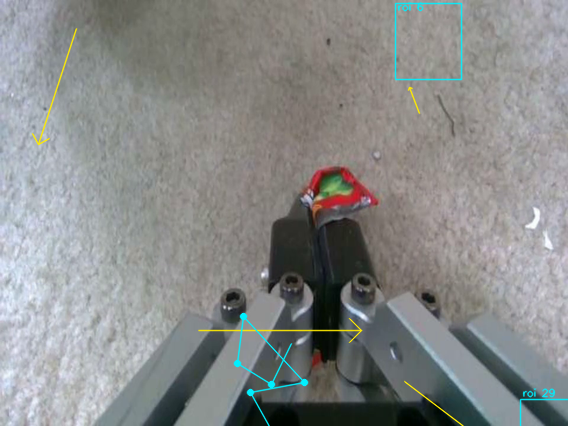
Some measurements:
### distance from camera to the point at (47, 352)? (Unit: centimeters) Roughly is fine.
Around 14 cm.

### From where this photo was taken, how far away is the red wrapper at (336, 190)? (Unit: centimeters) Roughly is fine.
12 cm from the camera.

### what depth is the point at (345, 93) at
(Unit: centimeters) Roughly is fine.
Close to 14 cm.

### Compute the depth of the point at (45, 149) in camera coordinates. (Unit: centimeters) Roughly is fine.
Approximately 17 cm.

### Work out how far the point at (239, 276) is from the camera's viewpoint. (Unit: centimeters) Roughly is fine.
Close to 13 cm.

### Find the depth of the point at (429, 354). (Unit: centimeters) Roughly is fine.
It's 7 cm away.

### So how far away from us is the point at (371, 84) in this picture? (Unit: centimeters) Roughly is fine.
Its depth is about 14 cm.

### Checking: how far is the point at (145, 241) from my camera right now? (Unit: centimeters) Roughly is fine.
Roughly 14 cm from the viewpoint.

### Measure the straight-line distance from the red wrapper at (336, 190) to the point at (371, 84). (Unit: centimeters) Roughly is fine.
They're about 5 cm apart.

